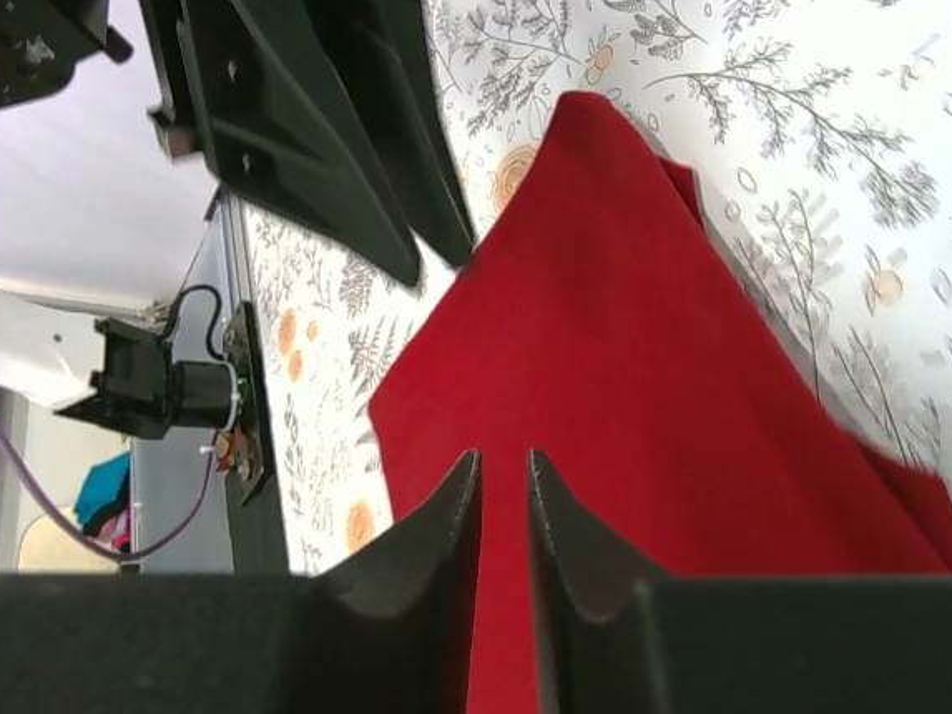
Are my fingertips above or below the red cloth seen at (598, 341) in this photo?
Below

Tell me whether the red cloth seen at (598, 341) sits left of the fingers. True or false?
False

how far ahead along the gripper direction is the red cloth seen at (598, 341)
94 mm

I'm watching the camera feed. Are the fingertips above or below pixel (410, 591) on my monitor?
Above

